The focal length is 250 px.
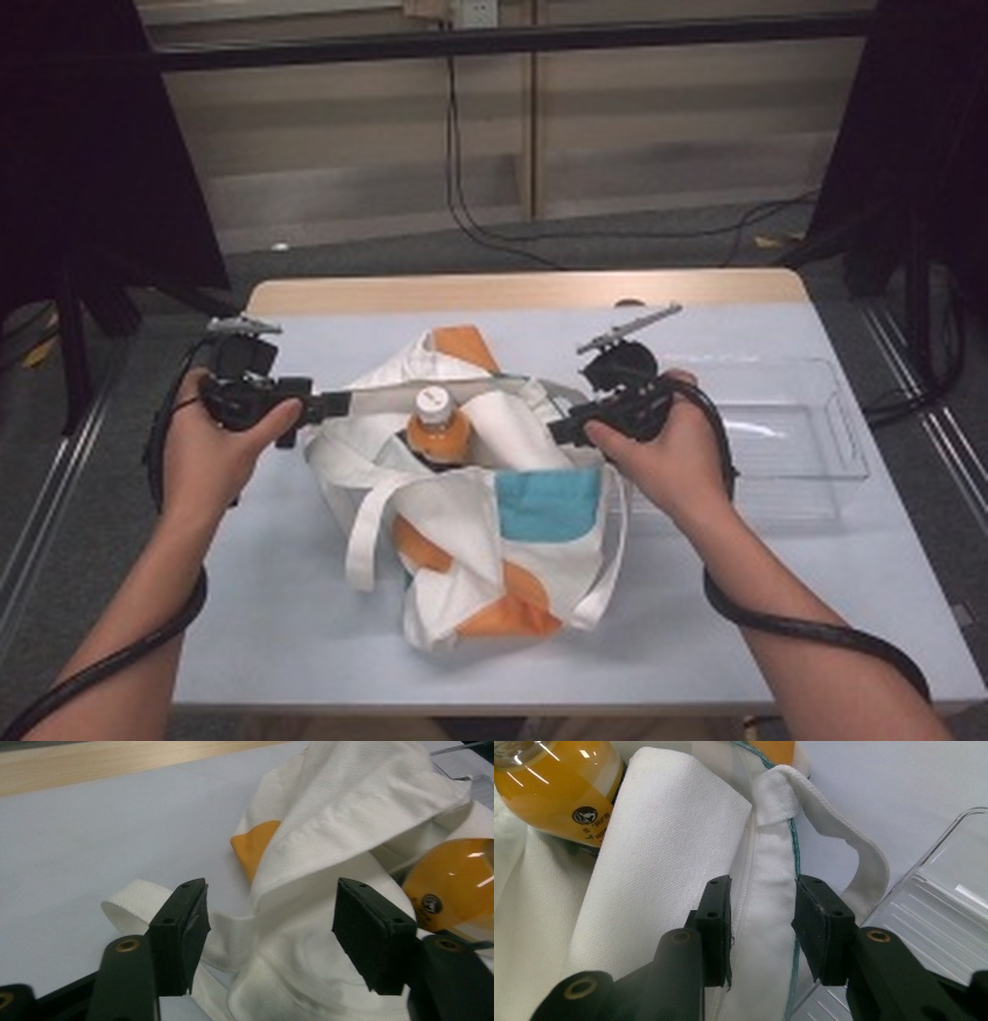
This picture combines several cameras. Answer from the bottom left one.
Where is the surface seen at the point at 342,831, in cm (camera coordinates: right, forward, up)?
(3.5, 9.3, 1.8)

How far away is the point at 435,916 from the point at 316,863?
83 millimetres

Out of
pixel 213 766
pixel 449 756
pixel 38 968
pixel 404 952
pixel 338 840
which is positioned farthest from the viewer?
pixel 449 756

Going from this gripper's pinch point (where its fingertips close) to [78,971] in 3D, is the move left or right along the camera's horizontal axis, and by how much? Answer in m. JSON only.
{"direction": "left", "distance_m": 0.136}

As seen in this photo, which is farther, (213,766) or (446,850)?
(213,766)

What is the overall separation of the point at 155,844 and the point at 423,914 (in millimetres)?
226

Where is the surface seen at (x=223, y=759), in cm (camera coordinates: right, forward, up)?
(-3.0, 33.3, 16.1)

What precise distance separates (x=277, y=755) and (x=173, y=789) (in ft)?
0.53

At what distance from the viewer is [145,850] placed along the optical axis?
9.75 inches

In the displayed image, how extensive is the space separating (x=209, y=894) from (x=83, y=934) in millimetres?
106

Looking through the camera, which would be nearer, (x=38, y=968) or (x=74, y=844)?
(x=38, y=968)

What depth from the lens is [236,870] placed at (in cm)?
25.3

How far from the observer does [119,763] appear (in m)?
0.32

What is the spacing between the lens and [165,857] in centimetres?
24.7

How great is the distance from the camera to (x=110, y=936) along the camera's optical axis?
20.4 cm

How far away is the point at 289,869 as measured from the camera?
9.3cm

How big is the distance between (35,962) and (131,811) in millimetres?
160

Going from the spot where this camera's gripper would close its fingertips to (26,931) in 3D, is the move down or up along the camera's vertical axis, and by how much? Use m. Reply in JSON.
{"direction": "down", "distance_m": 0.032}

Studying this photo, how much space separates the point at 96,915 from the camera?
0.21 meters

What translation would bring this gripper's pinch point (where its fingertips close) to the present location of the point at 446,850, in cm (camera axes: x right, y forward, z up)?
(9.5, 1.8, 2.4)

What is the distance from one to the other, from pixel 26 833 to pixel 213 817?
17.9 cm

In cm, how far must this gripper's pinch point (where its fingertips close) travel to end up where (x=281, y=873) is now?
2.3

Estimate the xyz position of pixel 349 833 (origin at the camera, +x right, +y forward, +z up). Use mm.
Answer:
(38, 92, 17)

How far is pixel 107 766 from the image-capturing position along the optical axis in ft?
1.03

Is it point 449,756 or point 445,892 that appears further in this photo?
point 449,756

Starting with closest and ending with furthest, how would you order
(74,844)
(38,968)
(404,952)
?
(404,952) → (38,968) → (74,844)

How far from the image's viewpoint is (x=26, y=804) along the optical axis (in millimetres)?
251
